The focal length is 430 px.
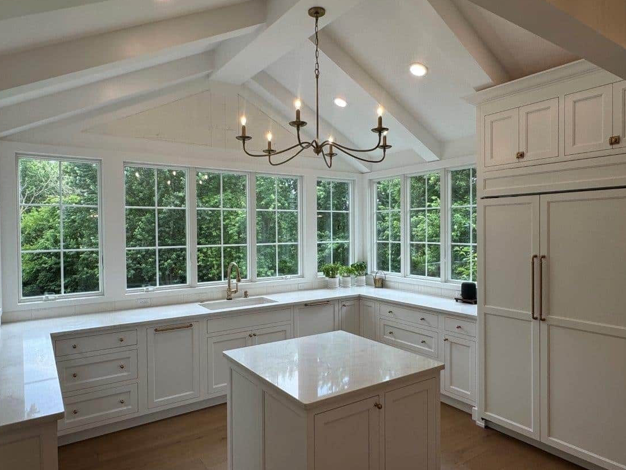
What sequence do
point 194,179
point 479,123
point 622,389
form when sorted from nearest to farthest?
point 622,389
point 479,123
point 194,179

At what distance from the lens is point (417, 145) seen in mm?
4337

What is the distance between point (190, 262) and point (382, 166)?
2.49 metres

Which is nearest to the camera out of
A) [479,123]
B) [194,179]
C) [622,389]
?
[622,389]

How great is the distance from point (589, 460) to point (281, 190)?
3.58 m

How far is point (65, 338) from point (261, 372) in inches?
70.9

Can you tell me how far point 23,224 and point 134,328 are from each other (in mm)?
1246

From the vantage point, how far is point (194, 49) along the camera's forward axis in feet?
10.8

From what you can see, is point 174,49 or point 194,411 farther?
point 194,411

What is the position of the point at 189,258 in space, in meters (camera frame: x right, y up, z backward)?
(-1.22, -0.23, -4.20)

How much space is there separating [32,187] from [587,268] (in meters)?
4.12

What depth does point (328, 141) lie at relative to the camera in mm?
2505

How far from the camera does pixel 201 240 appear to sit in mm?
4302

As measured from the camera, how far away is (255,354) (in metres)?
2.39

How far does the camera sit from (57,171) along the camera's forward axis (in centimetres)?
358

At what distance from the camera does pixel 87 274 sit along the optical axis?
3.70m

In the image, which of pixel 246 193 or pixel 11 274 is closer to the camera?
pixel 11 274

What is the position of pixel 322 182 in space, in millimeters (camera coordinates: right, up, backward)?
(112, 642, -5194)

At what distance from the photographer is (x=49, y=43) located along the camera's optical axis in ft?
7.91

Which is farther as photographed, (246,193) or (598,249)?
(246,193)

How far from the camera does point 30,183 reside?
3.46 metres

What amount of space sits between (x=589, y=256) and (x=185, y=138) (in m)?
3.46

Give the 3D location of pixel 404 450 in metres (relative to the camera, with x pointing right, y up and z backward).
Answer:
(0.45, -1.07, -2.11)
